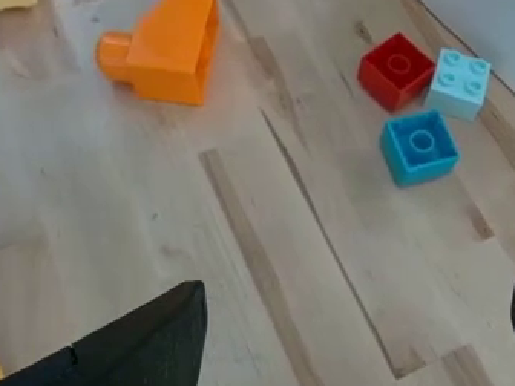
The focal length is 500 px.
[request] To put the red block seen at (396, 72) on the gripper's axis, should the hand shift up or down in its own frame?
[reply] up
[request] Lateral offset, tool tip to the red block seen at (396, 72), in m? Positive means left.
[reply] -0.030
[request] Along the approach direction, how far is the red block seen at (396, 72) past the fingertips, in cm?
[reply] 20.2
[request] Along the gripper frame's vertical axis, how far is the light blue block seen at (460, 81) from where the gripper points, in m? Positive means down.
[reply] -0.031
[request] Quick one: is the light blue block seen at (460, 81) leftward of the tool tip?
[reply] No
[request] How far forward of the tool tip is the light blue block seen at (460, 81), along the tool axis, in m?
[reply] 0.204
